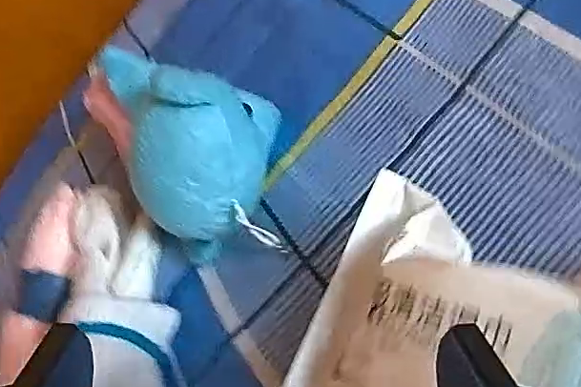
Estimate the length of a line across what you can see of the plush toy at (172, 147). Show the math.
Physical size ≈ 6.4 cm
Edge pixels: (153, 221), (194, 71)
Size in the image = √((194 − 153)² + (221 − 71)²) = 156 px
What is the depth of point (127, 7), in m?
0.439
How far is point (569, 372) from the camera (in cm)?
11.8
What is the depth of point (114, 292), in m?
0.248
